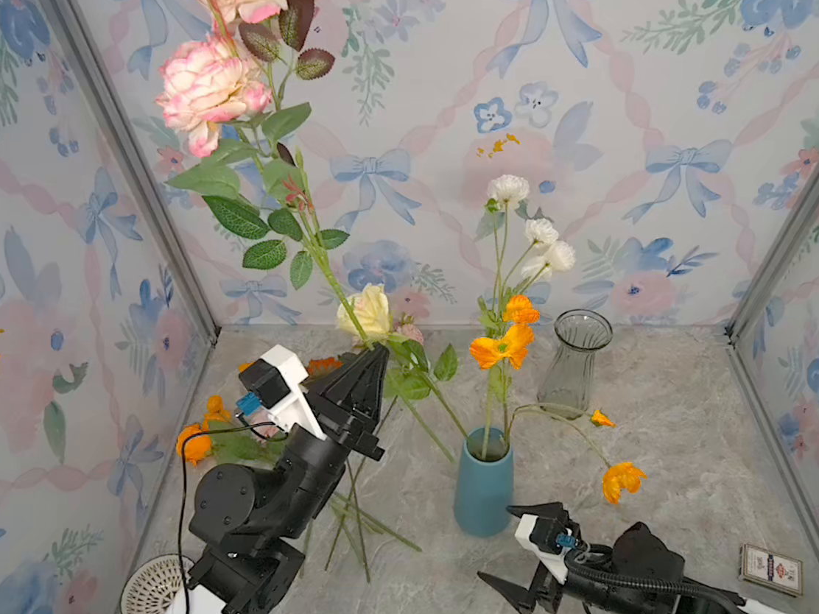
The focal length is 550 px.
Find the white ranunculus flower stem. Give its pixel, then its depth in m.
(540, 251), 0.769 m
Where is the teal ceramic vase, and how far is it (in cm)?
(484, 492), 90.1 cm
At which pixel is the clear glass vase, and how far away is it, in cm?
(565, 388), 111.4 cm
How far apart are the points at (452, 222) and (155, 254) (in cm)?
57.7
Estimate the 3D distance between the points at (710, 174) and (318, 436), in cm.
88.1
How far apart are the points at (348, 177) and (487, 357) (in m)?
0.539
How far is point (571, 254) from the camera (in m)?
0.760
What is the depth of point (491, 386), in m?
0.705
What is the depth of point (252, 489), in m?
0.445
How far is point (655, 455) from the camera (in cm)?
103.4
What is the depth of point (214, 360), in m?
1.188
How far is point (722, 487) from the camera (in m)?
0.988
